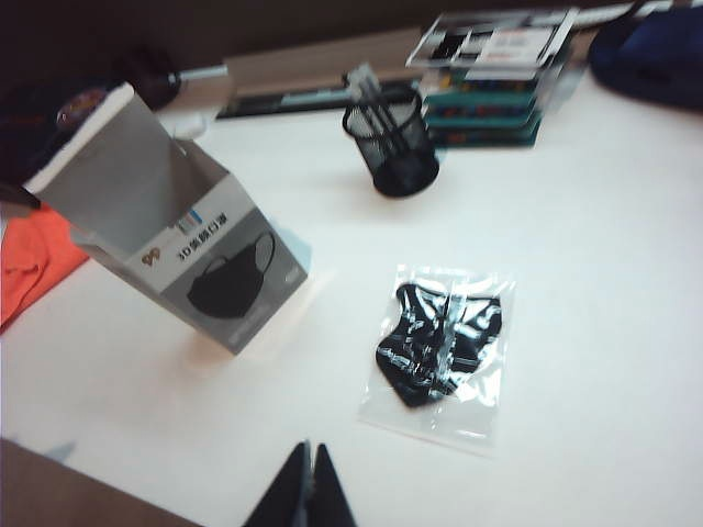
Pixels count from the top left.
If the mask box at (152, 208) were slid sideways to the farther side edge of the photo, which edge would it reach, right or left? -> Right
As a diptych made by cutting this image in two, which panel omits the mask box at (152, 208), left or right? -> Right
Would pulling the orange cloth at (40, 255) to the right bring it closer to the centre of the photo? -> Yes
